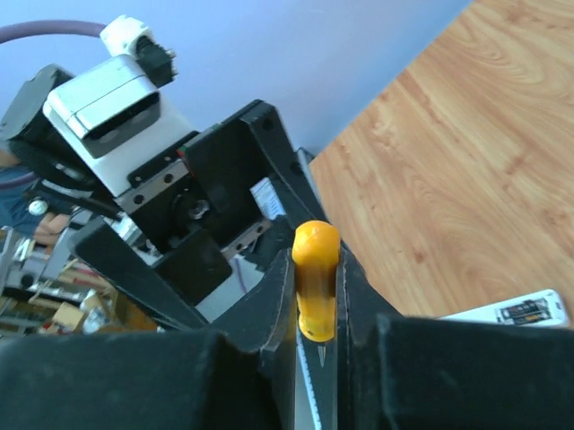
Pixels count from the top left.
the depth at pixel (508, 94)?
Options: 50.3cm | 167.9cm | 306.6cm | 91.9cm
50.3cm
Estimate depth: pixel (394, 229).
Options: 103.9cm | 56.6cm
56.6cm
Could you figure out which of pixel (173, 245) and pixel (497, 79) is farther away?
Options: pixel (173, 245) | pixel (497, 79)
pixel (497, 79)
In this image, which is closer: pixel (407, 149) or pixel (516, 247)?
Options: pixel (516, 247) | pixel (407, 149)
pixel (516, 247)
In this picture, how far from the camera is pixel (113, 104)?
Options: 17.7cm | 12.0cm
17.7cm
